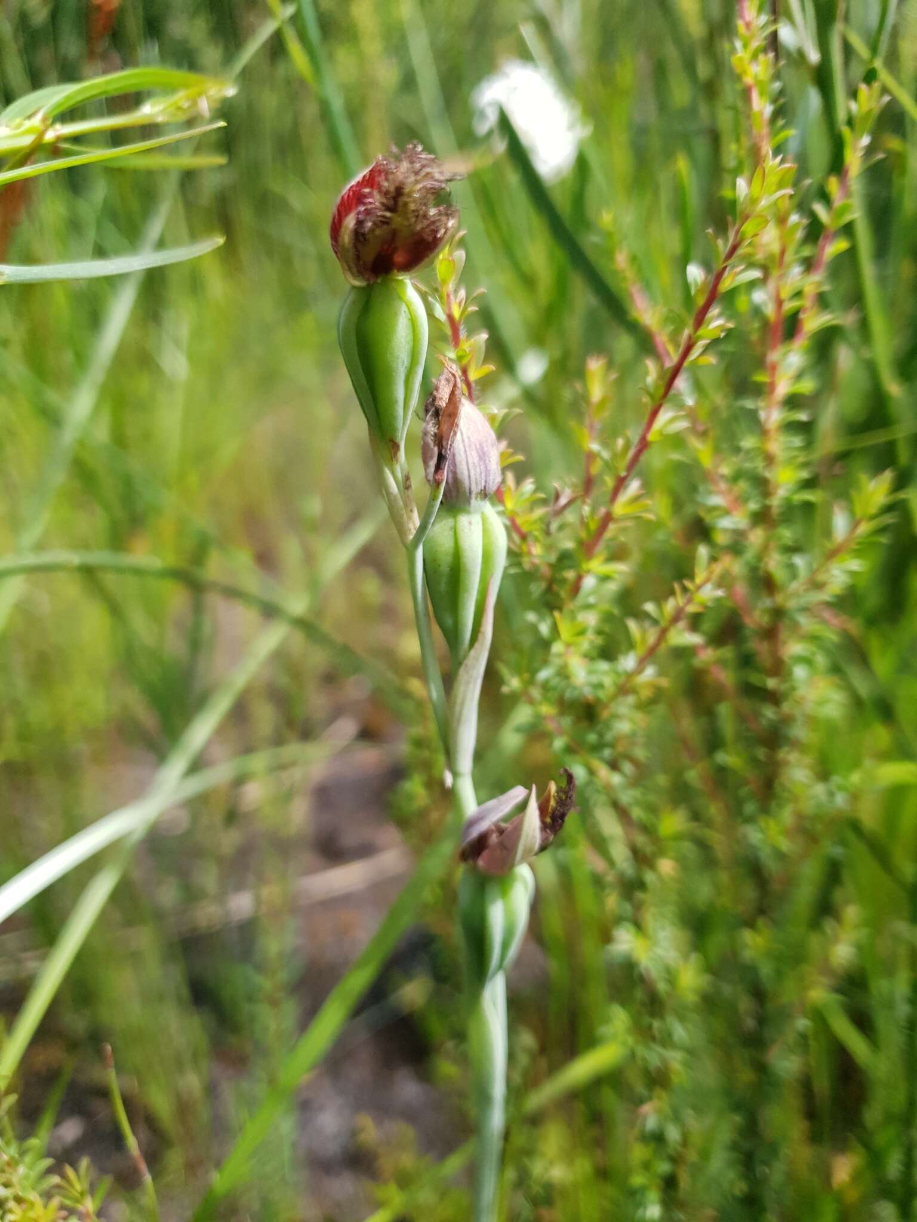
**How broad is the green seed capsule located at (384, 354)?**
0.007 metres

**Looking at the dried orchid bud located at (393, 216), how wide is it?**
0.013 metres

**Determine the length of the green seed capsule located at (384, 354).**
0.017 metres

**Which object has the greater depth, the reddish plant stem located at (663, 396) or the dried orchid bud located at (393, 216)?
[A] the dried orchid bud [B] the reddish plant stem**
[B]

